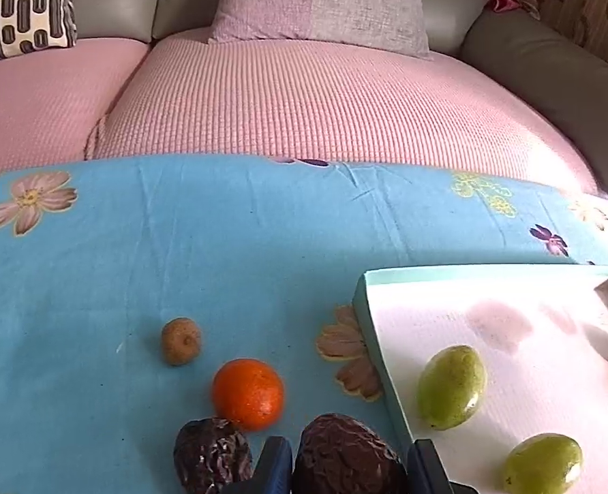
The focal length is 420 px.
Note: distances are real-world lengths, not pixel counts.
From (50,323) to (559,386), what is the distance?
1.173 feet

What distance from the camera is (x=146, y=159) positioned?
368mm

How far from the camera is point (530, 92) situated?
0.734m

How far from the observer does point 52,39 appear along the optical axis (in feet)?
2.011

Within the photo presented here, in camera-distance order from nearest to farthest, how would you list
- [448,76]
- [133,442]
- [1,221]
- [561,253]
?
1. [133,442]
2. [1,221]
3. [561,253]
4. [448,76]

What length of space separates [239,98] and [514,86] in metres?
0.612

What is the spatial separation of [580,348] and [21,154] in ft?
1.967

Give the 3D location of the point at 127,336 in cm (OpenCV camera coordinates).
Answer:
(-11.0, 5.1, 23.8)

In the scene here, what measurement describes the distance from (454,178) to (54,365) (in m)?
0.406

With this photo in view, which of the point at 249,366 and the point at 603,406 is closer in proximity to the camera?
the point at 249,366

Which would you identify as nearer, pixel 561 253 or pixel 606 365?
pixel 606 365

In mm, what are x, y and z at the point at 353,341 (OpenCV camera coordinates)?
(32, 60, 261)

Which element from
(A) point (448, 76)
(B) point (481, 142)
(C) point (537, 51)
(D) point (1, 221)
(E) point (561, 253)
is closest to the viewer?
(D) point (1, 221)

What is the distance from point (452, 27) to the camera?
0.881 meters

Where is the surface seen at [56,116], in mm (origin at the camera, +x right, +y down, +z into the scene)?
(-317, -185, 458)

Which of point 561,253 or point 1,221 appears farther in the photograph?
point 561,253

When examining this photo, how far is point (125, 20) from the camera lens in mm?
759

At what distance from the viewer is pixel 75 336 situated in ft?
0.760

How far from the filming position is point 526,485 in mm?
169

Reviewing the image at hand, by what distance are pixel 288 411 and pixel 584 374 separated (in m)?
0.232

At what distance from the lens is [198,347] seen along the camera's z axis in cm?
23.1

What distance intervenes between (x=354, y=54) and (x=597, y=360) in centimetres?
58.8

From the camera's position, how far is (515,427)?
0.730 feet
